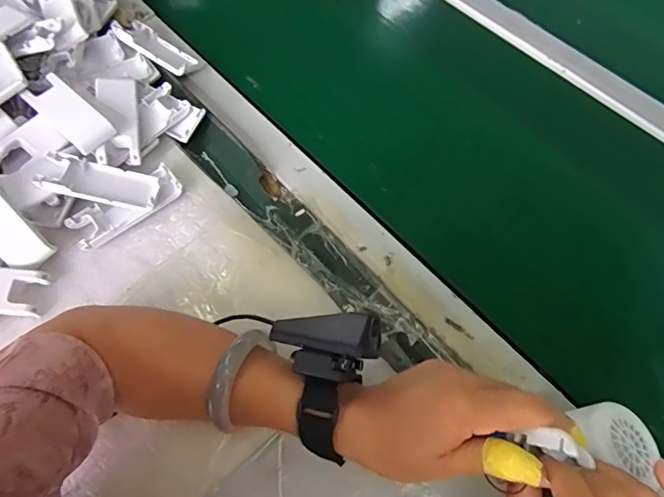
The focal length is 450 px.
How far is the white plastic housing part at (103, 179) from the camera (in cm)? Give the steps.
Edges: (34, 178), (153, 205)
Real size ~ 11.5 cm
Size in the image = sqrt((153 - 34)**2 + (205 - 178)**2) = 122 px
Distance from the camera = focal length * real size / size in the image = 450 * 11.5 / 122 = 42.4 cm
